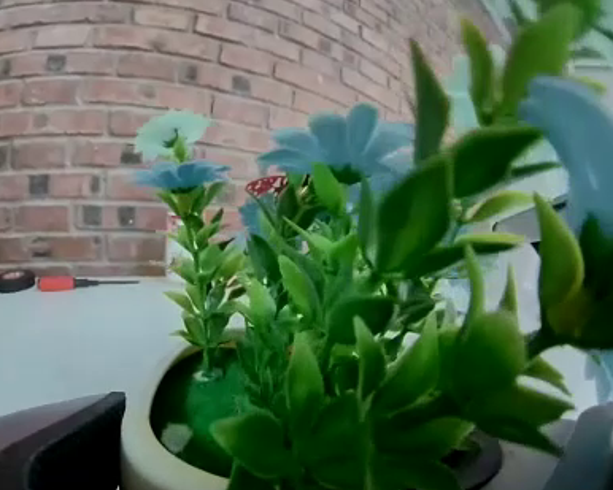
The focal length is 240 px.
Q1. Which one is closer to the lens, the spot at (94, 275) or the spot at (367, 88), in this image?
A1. spot at (94, 275)

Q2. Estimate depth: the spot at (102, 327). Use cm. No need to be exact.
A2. 19

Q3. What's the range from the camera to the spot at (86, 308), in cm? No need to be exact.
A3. 22

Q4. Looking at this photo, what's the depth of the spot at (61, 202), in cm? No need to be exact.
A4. 29

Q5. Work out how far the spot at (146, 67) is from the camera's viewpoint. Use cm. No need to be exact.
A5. 33

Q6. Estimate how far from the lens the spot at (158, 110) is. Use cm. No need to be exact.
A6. 36

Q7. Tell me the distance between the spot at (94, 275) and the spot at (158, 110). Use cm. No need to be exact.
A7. 34

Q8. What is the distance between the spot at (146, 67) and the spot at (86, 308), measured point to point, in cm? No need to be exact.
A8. 44

